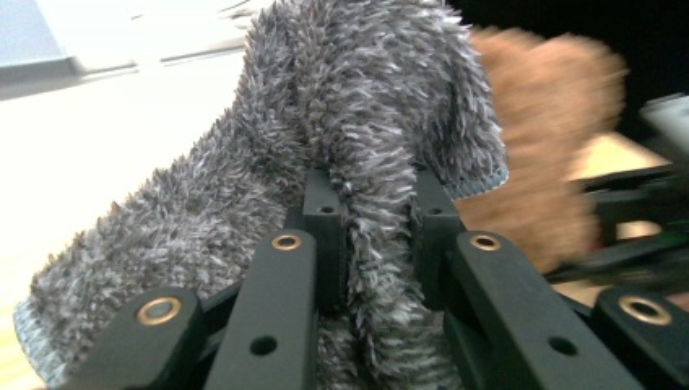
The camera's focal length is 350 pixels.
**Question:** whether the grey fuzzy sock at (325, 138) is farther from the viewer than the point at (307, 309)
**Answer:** yes

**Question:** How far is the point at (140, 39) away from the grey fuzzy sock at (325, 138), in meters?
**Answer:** 1.861 m

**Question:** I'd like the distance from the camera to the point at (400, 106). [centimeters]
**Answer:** 9.5 cm

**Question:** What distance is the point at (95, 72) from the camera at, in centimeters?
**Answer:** 146.7 cm

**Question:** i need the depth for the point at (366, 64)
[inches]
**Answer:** 3.6 in

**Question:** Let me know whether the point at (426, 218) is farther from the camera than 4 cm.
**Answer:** yes

